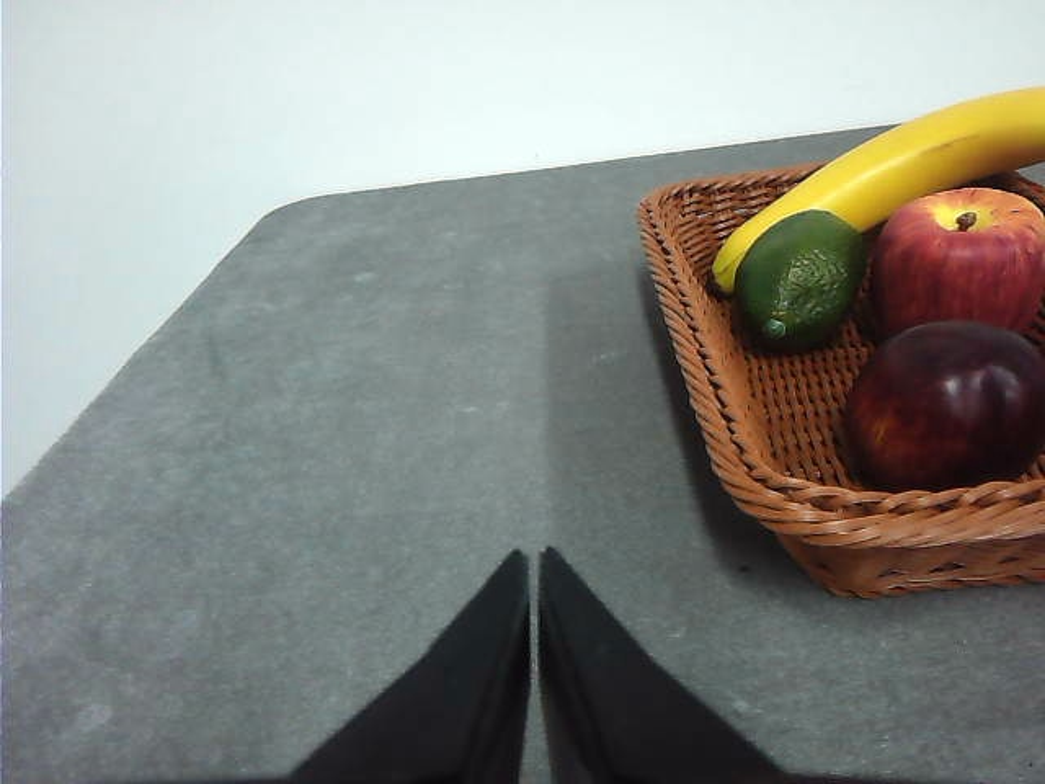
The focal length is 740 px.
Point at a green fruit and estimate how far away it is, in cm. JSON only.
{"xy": [800, 278], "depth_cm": 33.2}
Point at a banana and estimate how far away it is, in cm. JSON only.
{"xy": [890, 169], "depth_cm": 37.6}
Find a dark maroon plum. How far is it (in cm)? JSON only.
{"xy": [947, 404], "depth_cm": 24.0}
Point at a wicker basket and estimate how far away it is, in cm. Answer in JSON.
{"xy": [768, 466], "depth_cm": 22.1}
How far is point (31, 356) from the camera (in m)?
0.808
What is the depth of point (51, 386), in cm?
82.6
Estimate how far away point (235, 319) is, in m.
0.499
